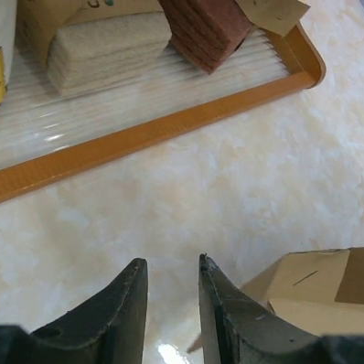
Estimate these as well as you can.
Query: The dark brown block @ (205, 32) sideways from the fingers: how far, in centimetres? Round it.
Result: 3 centimetres to the right.
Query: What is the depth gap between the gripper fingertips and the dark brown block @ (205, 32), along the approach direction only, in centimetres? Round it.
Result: Estimated 26 centimetres.
